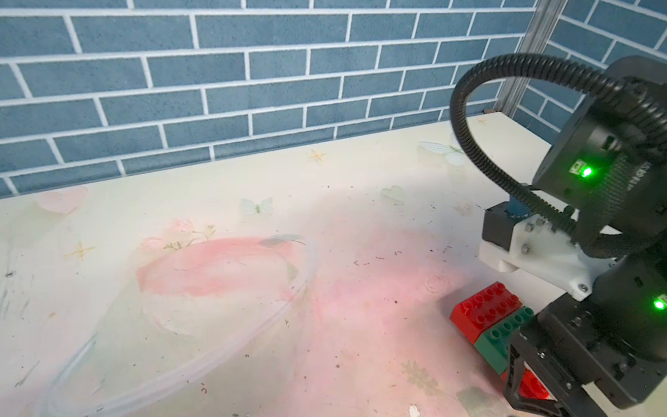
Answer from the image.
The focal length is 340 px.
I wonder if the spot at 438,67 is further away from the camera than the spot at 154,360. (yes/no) yes
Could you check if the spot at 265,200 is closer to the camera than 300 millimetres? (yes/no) no
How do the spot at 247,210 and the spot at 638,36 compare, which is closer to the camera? the spot at 247,210
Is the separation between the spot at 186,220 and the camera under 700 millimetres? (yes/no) yes
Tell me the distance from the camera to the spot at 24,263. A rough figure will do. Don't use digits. three hundred forty-two millimetres
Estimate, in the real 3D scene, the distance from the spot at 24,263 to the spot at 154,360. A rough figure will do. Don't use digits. one hundred eighty millimetres
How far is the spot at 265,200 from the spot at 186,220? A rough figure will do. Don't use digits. ninety-seven millimetres
